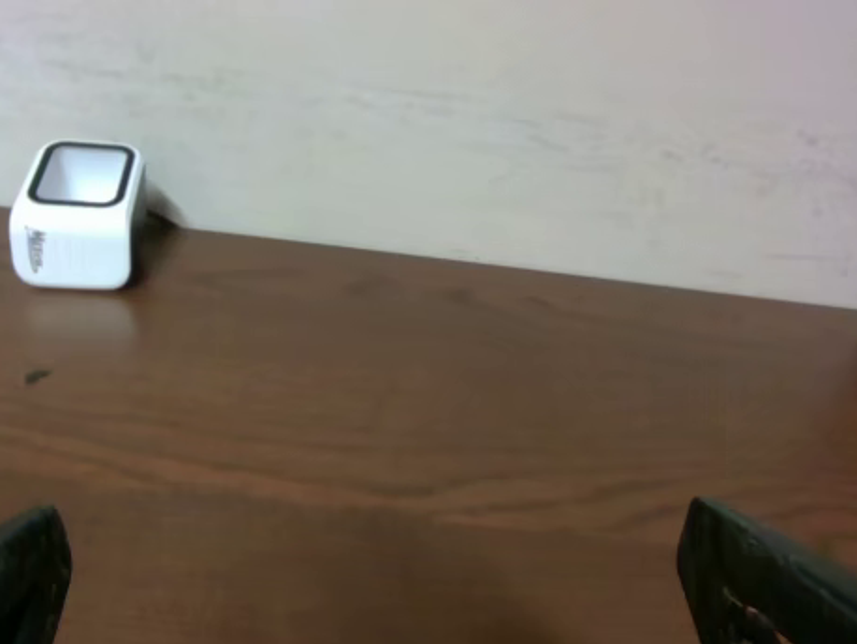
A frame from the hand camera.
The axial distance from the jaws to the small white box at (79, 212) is 38 centimeters.
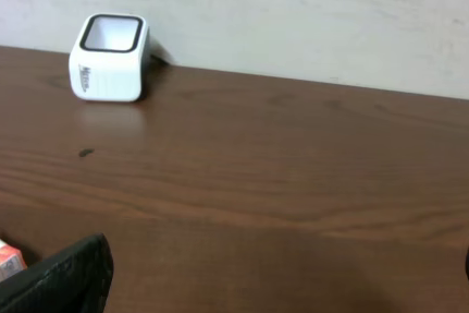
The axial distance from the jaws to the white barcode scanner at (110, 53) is 38 centimeters.
